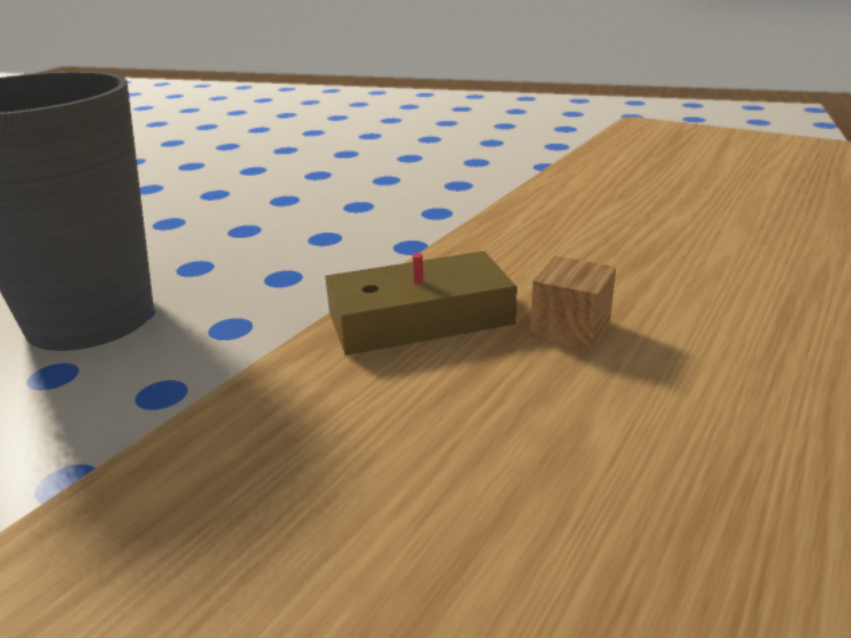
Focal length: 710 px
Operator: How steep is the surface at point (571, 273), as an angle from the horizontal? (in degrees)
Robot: 0°
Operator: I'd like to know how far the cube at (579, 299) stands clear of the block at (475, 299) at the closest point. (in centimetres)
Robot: 1.1 cm
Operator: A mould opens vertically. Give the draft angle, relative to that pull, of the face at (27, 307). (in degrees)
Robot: 7°
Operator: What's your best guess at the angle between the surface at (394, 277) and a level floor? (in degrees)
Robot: 0°
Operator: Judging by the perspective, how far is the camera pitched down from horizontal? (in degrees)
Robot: 30°
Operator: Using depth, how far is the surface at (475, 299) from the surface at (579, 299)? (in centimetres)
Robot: 4.8 cm
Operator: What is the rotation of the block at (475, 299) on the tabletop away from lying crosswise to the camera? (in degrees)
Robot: 16°
